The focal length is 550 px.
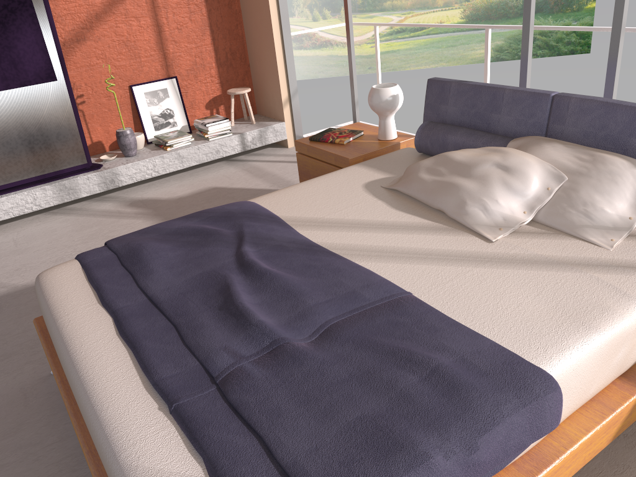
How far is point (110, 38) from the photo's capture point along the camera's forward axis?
16.1 ft

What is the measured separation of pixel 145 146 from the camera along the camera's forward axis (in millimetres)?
5224

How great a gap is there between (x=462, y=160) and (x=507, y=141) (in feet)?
1.20

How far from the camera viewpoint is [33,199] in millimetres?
4415

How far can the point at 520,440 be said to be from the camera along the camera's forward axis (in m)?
1.40

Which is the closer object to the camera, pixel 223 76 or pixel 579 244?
pixel 579 244

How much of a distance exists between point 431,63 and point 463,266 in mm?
20748

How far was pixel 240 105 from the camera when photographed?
5.80 metres

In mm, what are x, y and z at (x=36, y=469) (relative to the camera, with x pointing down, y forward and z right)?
(892, 2124, -1086)

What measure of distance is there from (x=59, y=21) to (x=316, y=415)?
4509mm

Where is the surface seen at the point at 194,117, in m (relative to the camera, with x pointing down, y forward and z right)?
(-1.22, 5.56, -1.24)

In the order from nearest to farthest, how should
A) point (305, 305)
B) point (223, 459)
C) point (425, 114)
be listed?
point (223, 459)
point (305, 305)
point (425, 114)

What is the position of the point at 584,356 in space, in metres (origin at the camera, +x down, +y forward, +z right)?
(0.34, 1.59, 0.77)

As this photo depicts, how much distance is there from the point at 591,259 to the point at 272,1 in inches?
158

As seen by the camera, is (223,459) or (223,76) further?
(223,76)

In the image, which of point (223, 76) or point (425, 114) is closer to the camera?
point (425, 114)

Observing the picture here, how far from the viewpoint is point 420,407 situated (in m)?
1.38

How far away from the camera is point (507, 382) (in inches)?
57.3

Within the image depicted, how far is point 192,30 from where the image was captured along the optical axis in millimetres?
5279

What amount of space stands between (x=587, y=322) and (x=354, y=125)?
2.62 meters

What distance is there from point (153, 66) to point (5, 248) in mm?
2157

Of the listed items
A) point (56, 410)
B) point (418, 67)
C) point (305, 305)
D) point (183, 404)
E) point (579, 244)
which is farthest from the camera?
point (418, 67)

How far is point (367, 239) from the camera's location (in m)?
2.32
